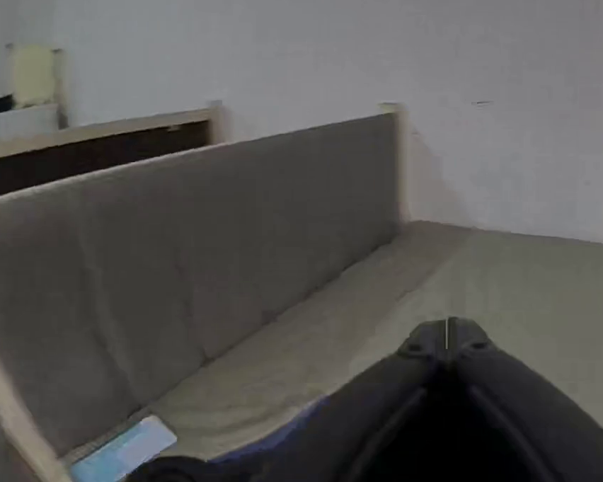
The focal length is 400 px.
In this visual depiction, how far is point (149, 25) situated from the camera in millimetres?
1823

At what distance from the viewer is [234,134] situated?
164.6 centimetres

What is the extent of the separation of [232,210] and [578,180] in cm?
88.6

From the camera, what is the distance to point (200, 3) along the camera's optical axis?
61.33 inches

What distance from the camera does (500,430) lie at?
68 millimetres

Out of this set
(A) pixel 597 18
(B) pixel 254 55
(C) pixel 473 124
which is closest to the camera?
(A) pixel 597 18

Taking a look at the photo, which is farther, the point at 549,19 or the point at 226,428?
the point at 549,19

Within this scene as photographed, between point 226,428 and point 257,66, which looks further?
point 257,66

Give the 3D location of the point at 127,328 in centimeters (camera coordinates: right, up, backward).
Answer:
(-27.0, -13.8, -59.2)

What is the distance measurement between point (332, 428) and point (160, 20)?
2.13m

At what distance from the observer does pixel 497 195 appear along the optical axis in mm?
1065

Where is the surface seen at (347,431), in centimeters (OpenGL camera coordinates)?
(0.6, -3.6, -7.2)

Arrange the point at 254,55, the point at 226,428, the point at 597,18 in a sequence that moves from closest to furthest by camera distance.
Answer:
1. the point at 226,428
2. the point at 597,18
3. the point at 254,55

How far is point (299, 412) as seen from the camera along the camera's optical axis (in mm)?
583

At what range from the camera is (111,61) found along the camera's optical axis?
2138 millimetres

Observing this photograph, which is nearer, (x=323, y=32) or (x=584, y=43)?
(x=584, y=43)

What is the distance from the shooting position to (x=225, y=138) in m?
1.69

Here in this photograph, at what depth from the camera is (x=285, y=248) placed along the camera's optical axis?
83.2cm

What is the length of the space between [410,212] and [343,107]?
0.41 metres

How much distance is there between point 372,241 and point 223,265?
1.652ft

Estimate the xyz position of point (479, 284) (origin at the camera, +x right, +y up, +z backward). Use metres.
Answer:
(0.391, -0.108, -0.847)

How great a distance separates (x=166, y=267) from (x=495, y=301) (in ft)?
2.05

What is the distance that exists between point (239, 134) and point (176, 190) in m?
1.06
